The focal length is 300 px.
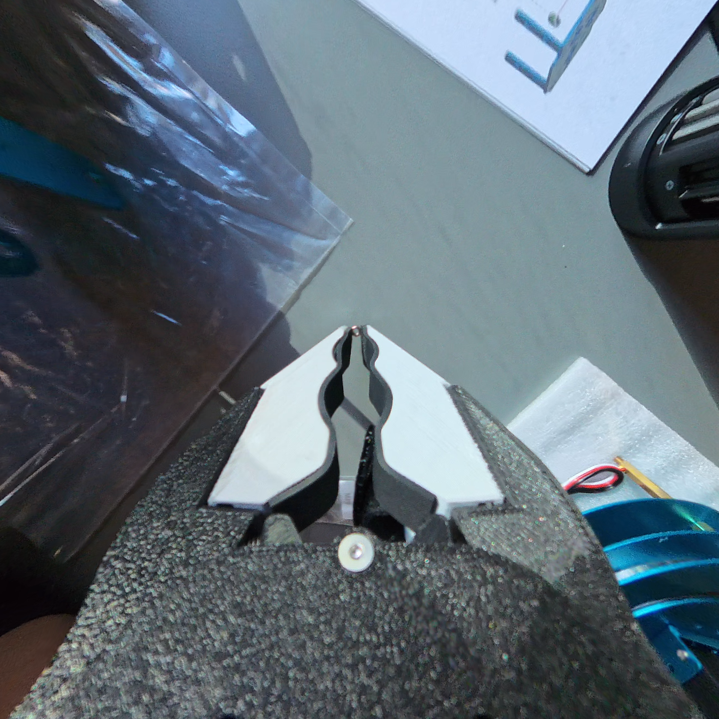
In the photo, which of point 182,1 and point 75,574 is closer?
point 182,1

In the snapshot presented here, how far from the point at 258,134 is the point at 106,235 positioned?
9.0 centimetres

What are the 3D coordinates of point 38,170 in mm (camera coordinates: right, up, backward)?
(-106, 63, -100)

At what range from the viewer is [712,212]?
0.106 metres

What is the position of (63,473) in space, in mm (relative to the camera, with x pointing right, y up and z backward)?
(-196, -76, -200)

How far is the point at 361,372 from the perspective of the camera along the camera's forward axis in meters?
0.170

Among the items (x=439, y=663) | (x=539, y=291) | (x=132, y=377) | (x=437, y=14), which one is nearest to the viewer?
(x=439, y=663)

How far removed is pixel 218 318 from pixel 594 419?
0.216 meters

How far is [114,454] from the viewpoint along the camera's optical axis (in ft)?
0.634

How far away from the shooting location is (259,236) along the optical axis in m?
0.147

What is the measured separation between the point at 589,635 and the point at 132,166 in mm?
209

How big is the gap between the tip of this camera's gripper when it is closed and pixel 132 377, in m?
0.135

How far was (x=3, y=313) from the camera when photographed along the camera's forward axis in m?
0.163

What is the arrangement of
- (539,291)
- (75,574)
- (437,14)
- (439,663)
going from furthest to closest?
(75,574) > (539,291) > (437,14) > (439,663)

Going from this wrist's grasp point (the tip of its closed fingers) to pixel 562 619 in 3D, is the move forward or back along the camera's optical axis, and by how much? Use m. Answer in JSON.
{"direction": "back", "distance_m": 0.108}

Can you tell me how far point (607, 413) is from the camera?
0.554 ft

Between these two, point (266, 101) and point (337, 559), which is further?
point (266, 101)

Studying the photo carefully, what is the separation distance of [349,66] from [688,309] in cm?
19.7

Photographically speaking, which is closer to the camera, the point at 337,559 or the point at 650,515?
the point at 337,559

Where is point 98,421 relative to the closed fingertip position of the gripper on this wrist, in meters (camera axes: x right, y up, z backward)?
(-0.160, -0.053, -0.033)

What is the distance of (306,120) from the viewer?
13.0 centimetres

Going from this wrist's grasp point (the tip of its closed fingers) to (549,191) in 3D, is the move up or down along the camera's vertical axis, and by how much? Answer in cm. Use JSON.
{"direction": "up", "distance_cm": 6.1}

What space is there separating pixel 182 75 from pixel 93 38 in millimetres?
36

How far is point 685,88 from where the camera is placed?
0.122m

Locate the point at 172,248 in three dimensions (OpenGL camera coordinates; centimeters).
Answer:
(-9.3, 5.5, -15.0)

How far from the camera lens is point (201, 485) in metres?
0.066

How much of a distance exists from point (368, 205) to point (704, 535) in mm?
191
